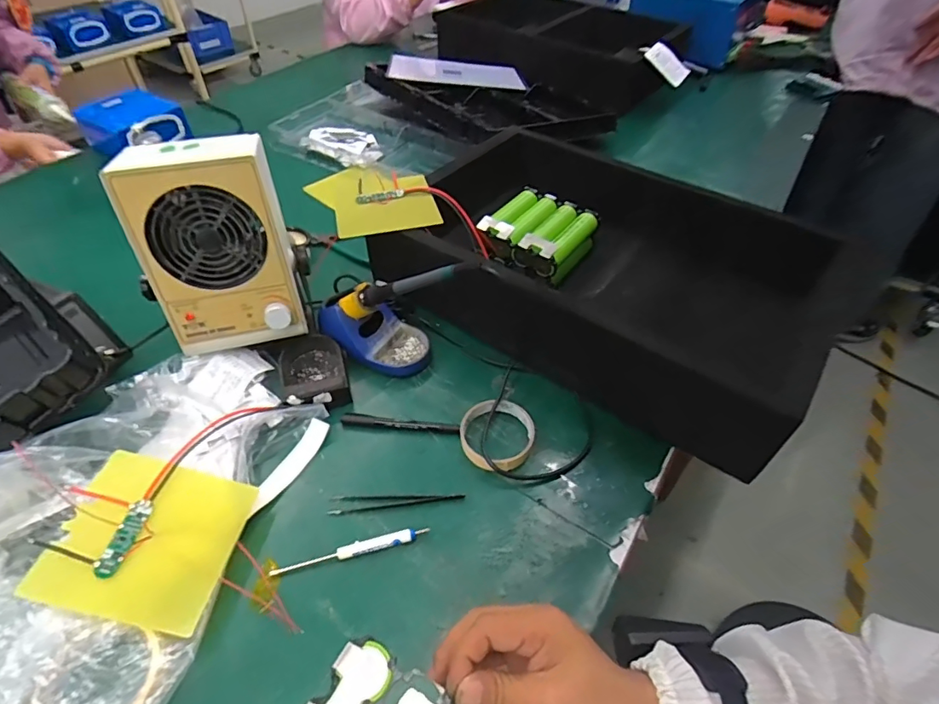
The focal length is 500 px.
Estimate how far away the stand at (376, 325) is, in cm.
63.5
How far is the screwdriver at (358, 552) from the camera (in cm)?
47.6
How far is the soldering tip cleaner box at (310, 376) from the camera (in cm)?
61.0
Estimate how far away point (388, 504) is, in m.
0.511
